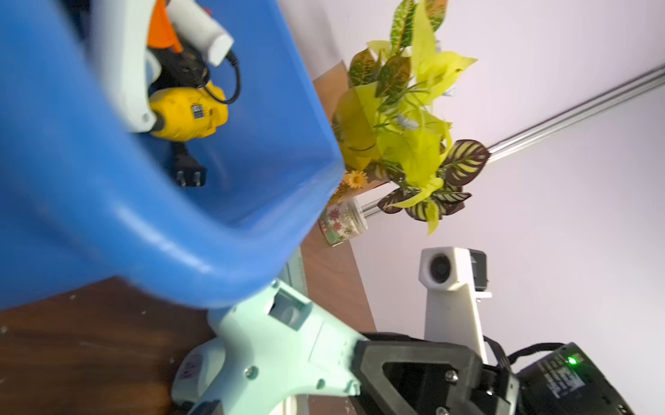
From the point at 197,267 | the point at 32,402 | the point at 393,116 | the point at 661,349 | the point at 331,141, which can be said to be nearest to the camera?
the point at 197,267

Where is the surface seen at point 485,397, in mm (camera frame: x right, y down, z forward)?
(96, 111, 179)

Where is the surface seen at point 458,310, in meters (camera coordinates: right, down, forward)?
(0.092, 0.071, 0.215)

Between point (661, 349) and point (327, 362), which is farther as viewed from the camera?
point (661, 349)

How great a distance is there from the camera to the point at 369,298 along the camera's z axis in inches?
32.52

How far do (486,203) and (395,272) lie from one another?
30.3 centimetres

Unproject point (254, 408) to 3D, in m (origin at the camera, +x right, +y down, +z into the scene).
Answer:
(-0.031, 0.075, 0.114)

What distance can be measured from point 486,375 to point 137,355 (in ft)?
0.693

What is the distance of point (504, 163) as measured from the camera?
857 mm

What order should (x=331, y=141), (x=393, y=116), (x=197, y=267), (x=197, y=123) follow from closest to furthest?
(x=197, y=267) → (x=197, y=123) → (x=331, y=141) → (x=393, y=116)

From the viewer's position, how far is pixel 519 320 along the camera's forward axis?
69.2 centimetres

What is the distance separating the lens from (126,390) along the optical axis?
0.148 m

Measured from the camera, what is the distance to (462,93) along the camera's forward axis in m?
0.717

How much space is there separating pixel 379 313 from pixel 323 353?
0.699 meters

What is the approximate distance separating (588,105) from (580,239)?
35.7 cm

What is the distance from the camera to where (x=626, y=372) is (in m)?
0.588

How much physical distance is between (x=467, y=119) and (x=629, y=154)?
0.393 metres

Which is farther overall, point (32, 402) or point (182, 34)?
point (182, 34)

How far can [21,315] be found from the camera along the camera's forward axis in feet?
0.404

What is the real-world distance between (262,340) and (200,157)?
0.746ft

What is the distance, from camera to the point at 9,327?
0.118 meters

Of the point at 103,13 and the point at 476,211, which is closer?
the point at 103,13

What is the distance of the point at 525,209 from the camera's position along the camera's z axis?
0.788 meters
